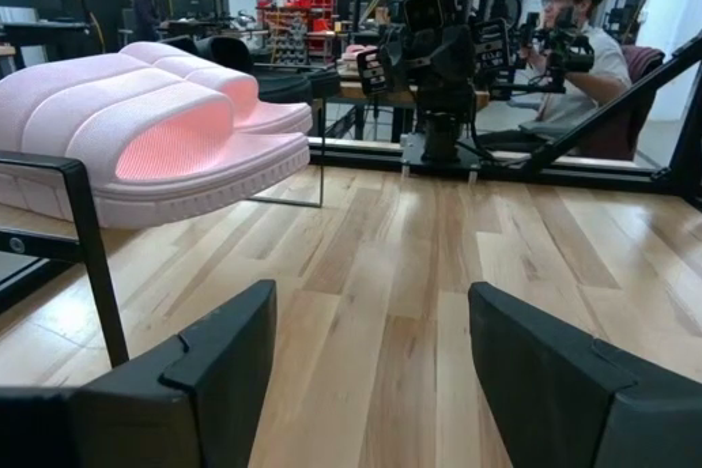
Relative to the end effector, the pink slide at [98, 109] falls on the left.
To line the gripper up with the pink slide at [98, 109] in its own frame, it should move 11.5 cm to the left and 3.8 cm up.
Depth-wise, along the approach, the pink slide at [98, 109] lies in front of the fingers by 10.0 cm.
